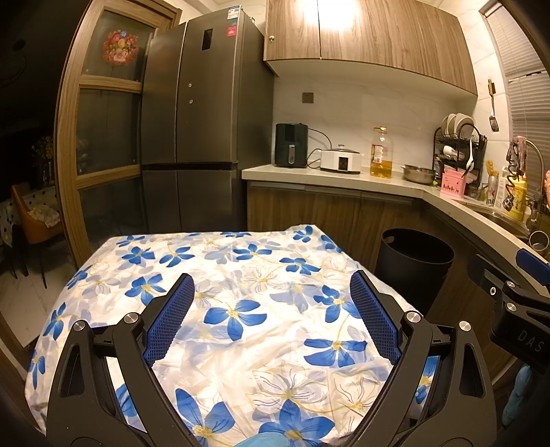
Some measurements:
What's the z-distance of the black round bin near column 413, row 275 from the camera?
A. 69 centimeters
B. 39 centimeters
B. 39 centimeters
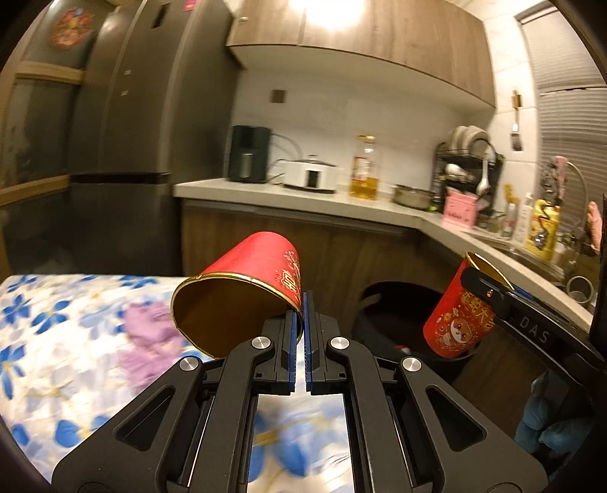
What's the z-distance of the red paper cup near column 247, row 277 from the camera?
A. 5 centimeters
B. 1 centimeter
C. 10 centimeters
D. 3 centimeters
C. 10 centimeters
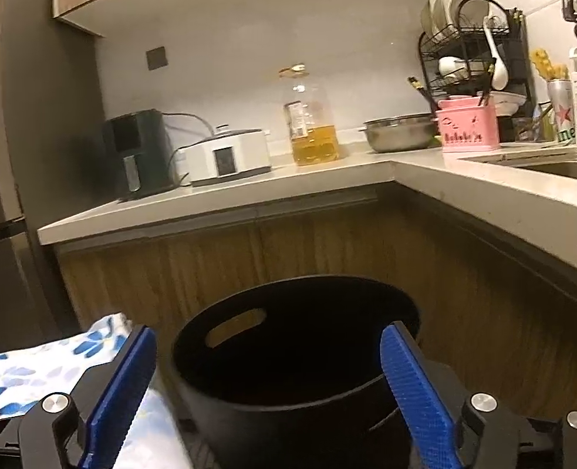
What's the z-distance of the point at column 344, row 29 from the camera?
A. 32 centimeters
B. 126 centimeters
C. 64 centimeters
B. 126 centimeters
